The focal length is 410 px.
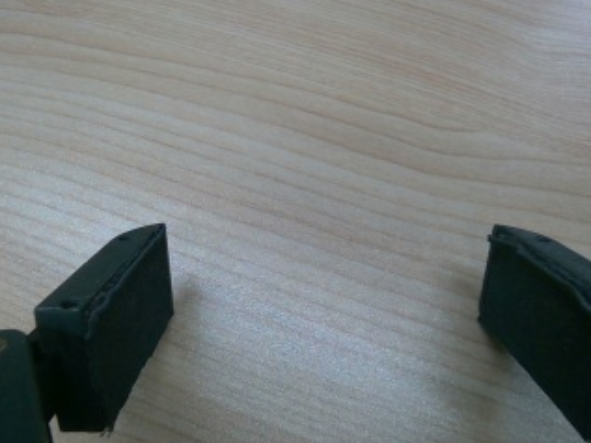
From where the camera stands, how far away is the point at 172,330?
99 mm

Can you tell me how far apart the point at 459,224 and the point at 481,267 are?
1.3cm

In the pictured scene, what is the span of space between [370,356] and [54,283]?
3.22 inches

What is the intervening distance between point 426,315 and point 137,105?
0.11 m

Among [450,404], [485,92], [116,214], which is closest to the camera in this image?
[450,404]

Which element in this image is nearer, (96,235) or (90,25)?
(96,235)

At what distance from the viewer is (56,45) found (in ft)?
0.49

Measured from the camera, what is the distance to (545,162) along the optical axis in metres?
0.12

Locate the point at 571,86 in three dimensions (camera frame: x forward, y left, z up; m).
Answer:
(0.139, -0.095, 0.046)

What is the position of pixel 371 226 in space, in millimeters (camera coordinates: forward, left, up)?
(113, -21, -1)

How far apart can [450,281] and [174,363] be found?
72 millimetres

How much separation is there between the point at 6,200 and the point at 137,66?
0.06 m

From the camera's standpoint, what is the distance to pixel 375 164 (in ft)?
0.40

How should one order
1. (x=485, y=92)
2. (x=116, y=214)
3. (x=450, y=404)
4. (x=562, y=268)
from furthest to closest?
(x=485, y=92) → (x=116, y=214) → (x=450, y=404) → (x=562, y=268)

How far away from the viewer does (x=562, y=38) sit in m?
0.15

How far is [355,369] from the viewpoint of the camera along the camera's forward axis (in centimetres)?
9.5

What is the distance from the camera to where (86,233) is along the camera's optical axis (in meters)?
0.11

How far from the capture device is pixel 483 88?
0.14 meters

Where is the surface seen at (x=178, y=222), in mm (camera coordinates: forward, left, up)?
(114, 33, 0)

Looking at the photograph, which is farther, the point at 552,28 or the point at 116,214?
the point at 552,28

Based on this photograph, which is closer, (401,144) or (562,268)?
(562,268)

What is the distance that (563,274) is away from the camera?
0.219 ft

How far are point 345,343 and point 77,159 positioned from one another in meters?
0.10
